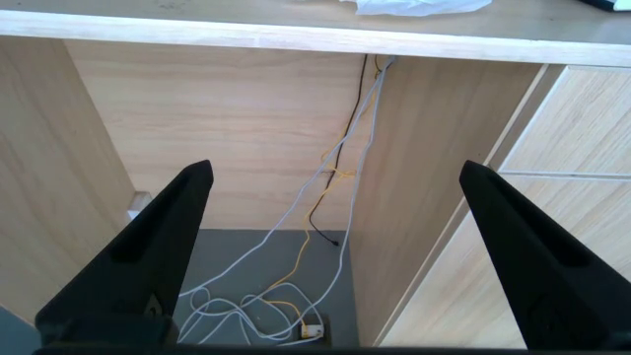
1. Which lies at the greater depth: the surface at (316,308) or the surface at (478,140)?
the surface at (316,308)
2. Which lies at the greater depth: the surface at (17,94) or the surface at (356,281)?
the surface at (356,281)
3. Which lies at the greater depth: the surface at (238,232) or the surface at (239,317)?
the surface at (238,232)
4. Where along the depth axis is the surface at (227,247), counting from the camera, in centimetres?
approximately 114.7 centimeters
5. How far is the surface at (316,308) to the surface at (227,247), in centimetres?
approximately 37.4 centimeters
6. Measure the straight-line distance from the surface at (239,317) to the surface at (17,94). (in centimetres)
approximately 78.6 centimeters
